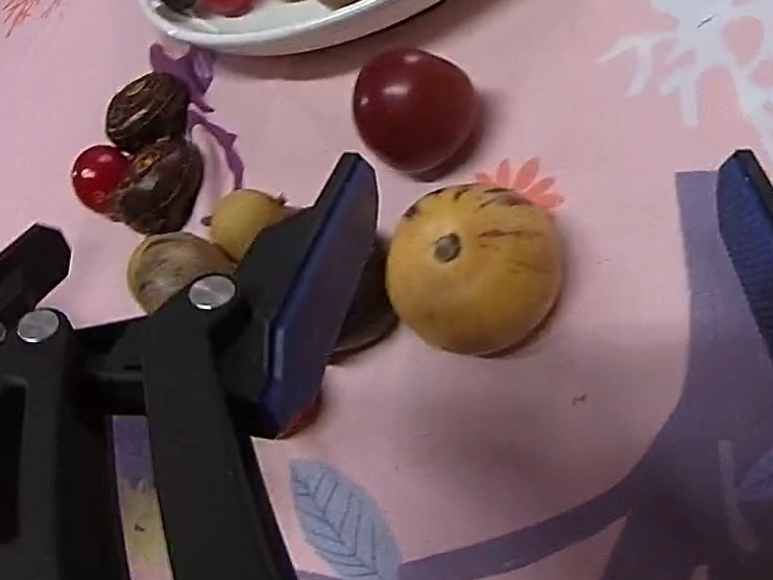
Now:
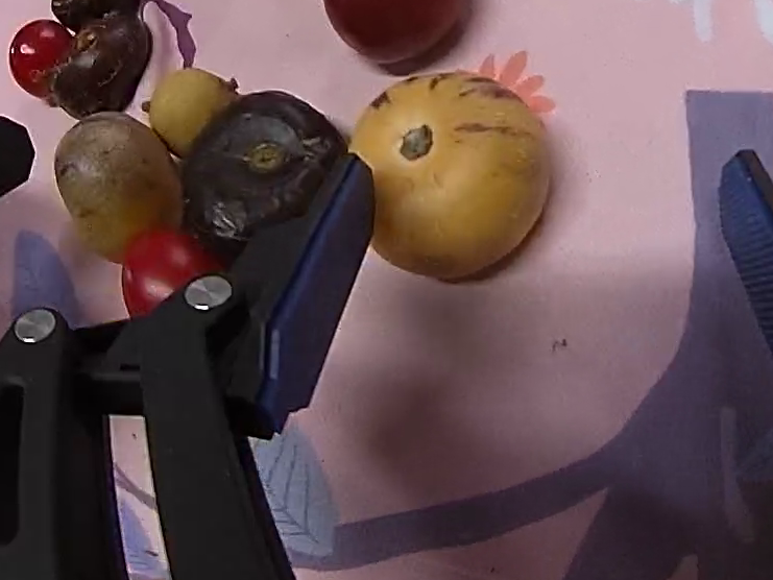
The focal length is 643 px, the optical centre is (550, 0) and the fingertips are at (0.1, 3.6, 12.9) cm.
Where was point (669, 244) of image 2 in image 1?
[668, 307]
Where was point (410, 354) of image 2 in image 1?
[455, 418]
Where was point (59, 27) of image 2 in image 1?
[116, 151]
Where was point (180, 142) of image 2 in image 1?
[240, 253]
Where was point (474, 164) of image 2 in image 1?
[497, 264]
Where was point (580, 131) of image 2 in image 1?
[586, 220]
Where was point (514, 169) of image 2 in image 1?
[531, 264]
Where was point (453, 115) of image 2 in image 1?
[476, 223]
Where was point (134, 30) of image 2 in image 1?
[186, 153]
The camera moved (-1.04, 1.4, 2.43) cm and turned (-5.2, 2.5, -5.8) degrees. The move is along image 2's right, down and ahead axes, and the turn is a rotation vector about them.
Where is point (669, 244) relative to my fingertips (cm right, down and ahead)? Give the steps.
Match in image 1: (668, 307)
Lens distortion: noticeable, but triangulation still works here
Corrected for the turn = (668, 307) rotated by (5.2, -2.5, 5.8) degrees = (608, 245)
Shift in x = 608 - 669 = -61 px
Pixels from centre = 608 - 550 = 58 px
Depth = (focal length × move right - pixels from centre × move ahead) / shift = (643 × (-1.04) - 58 × 2.43) / (-61) = (-668.72 - 140.94) / (-61) = -809.66 / (-61) = 13.3 cm
Right of the camera ≈ 2.6 cm
Down from the camera ≈ 5.4 cm
Offset = (right, down, depth) - fingertips = (2.6, 5.4, 13.3) - (0.1, 3.6, 12.9) = (2.5, 1.8, 0.4) cm
If I closed now, would that point be between the fingertips? maybe
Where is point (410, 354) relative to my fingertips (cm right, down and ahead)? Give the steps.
Match in image 1: (455, 418)
Lens distortion: too large to triangulate
Estimated depth ≈ 12.4 cm
Right of the camera ≈ -3.1 cm
Down from the camera ≈ 7.8 cm
Offset = (right, down, depth) - fingertips = (-3.1, 7.8, 12.4) - (0.1, 3.6, 12.9) = (-3.2, 4.2, -0.5) cm
If I closed now, would that point be between the fingertips? no
